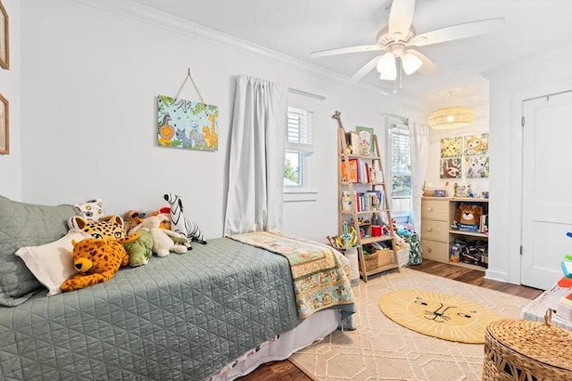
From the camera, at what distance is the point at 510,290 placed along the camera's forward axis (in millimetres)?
2993

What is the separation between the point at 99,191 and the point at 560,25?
3973 millimetres

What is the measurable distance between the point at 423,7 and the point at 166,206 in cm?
250

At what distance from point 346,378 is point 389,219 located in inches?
95.5

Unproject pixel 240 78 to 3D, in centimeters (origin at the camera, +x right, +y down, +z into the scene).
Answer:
(-43, -106, 264)

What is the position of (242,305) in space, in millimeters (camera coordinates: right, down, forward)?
(-251, 656, 1592)

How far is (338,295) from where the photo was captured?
202cm

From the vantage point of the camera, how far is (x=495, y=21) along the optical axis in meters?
1.68

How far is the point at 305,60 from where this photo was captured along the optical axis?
3.09 m

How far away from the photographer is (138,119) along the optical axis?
86.1 inches

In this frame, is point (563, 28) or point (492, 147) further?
point (492, 147)

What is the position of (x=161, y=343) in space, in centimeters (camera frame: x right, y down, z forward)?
(-58, 71, 128)

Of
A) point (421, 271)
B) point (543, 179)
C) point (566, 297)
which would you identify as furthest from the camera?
point (421, 271)

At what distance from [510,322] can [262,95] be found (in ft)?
8.13

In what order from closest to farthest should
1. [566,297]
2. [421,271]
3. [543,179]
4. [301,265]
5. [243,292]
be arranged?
[566,297], [243,292], [301,265], [543,179], [421,271]

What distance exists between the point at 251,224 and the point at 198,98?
1.26m

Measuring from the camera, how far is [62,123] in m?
1.90

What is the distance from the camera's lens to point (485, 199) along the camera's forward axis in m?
3.77

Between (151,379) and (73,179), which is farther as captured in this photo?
(73,179)

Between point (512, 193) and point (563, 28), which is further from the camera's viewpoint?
point (512, 193)

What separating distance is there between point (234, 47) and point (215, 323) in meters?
2.38

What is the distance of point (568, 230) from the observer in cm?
280

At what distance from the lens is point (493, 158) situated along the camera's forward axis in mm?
3334
